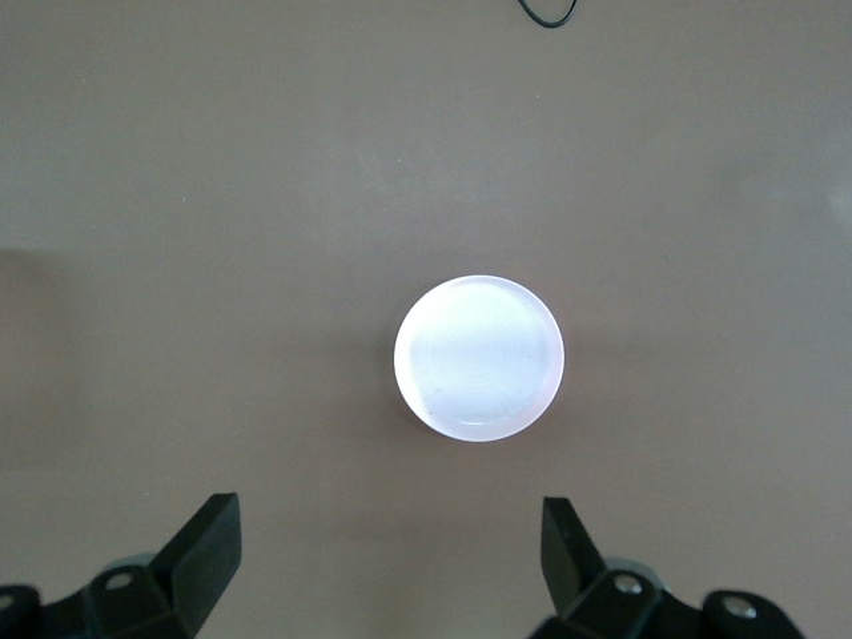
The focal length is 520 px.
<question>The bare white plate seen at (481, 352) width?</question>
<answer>18.6 centimetres</answer>
